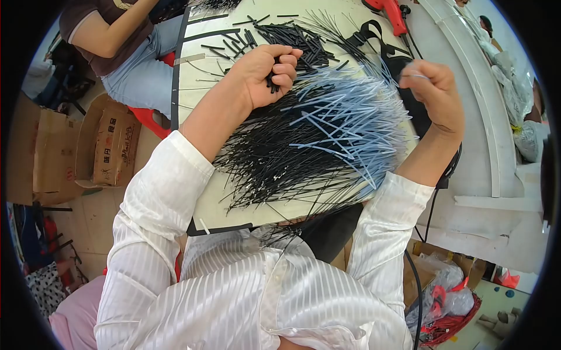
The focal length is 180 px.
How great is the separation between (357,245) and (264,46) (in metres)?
0.319

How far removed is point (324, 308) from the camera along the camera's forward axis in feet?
0.565

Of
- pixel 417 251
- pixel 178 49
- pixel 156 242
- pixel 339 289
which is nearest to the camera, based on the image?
pixel 156 242

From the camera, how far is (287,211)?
25.4 centimetres

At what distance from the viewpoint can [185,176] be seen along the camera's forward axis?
0.604 feet

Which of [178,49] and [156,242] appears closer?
[156,242]

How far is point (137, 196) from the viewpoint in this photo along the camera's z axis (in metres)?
0.165

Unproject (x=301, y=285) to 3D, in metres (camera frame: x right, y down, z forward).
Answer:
(0.027, 0.147, 0.215)

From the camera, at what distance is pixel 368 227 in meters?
0.255

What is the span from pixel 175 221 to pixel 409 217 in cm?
33.5

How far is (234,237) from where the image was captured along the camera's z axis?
0.417 m

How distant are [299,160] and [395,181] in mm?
153

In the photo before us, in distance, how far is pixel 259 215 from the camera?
24.8cm

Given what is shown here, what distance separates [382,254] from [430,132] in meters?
0.195

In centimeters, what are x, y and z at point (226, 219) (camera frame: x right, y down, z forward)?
(-7.7, 5.6, 23.7)

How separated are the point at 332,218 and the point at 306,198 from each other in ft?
1.131

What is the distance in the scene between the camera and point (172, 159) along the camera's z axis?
17.0 centimetres

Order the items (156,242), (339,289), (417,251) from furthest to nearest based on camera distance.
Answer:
1. (417,251)
2. (339,289)
3. (156,242)

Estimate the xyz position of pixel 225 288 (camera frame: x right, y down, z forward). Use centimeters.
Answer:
(-5.7, 11.2, 15.1)

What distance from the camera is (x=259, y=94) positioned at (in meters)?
0.191

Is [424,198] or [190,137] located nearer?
[190,137]

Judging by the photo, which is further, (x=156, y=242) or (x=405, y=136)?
(x=405, y=136)

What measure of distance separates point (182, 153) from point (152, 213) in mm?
82
